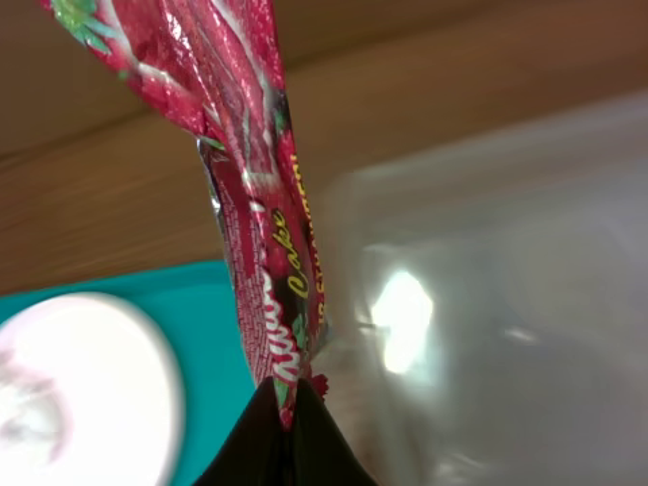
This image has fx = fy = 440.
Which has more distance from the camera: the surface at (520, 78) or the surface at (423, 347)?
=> surface at (520, 78)
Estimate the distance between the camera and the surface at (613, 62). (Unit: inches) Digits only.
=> 14.1
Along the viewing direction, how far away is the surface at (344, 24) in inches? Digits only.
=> 14.9
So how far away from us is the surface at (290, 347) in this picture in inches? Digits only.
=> 3.4
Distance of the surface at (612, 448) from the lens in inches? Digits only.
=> 10.7
